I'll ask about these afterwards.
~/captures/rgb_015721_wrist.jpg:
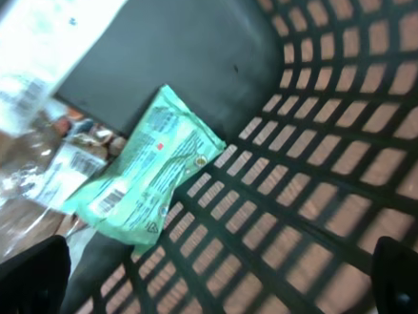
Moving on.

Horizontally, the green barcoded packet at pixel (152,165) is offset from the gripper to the left.
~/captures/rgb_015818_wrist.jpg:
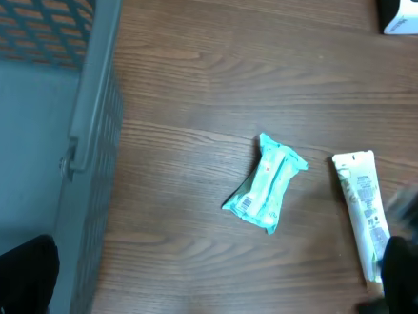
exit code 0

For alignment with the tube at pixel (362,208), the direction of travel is right.
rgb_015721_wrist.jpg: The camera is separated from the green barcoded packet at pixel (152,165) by 25.8 centimeters.
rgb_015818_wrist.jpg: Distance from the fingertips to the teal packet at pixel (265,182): 35.6 centimeters.
